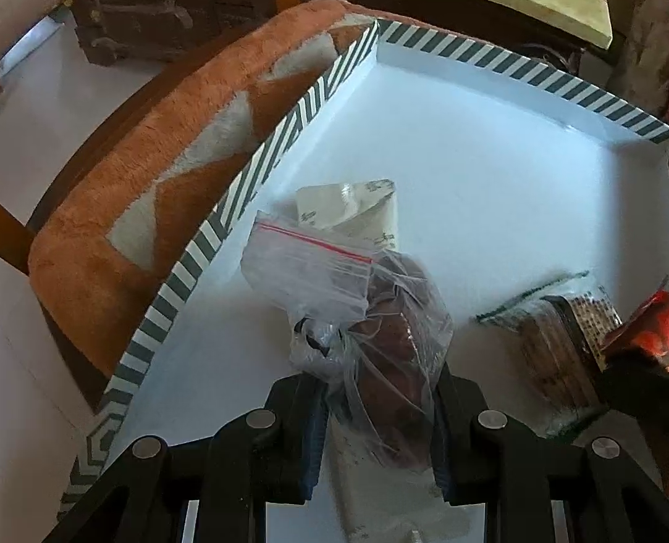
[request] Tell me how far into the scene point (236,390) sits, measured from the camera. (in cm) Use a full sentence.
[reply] The camera is separated from point (236,390) by 14.9 cm.
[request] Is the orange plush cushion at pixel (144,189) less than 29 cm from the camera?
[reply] yep
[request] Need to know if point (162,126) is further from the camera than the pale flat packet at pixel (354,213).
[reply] yep
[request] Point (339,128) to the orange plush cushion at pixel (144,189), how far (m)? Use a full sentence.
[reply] Measured point to point, point (339,128) and the orange plush cushion at pixel (144,189) are 0.123 m apart.
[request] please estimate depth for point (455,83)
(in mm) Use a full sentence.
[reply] Point (455,83) lies at roughly 225 mm from the camera.
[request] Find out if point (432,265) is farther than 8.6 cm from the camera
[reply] yep
